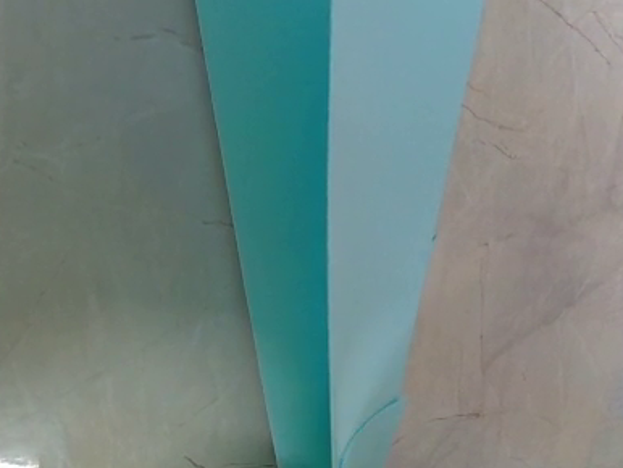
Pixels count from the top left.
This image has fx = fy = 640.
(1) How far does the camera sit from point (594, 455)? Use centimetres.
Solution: Somewhere near 26 cm.
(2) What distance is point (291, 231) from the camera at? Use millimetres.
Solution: 126 mm or so.
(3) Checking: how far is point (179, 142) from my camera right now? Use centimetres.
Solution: Around 11 cm.
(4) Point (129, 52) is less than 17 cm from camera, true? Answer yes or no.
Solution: Yes.
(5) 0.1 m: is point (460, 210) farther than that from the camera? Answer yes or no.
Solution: Yes.
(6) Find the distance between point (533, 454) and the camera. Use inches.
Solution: Depth: 9 in.
